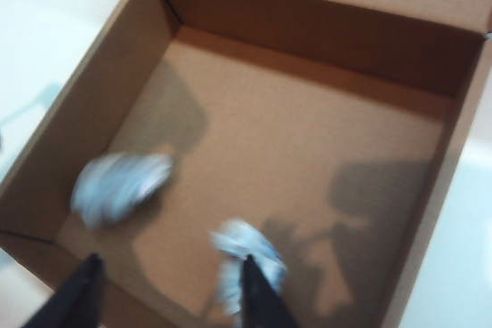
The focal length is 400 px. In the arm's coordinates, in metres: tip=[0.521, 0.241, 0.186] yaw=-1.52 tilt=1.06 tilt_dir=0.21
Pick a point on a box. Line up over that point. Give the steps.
Box: pixel (297, 50)
Spot straight below the gripper: (272, 304)
Offset right in the picture ~ 0.027 m
Offset up in the picture ~ 0.152 m
Picture right, in the arm's axes = (cos(yaw), sin(yaw)) = (cos(-1.52), sin(-1.52)) = (0.051, -0.999)
Picture up, in the arm's axes = (-sin(yaw), cos(yaw)) = (0.999, 0.051)
Move = offset right * picture right + offset up * picture up = 0.027 * (0.051, -0.999) + 0.152 * (0.999, 0.051) = (0.153, -0.019) m
Target = tip + move = (0.521, 0.241) + (0.153, -0.019) = (0.674, 0.222) m
Distance to move = sqrt(0.153**2 + (-0.019)**2) = 0.154 m
Lined up before the move (within 0.02 m)? 0.154 >= 0.02, so no
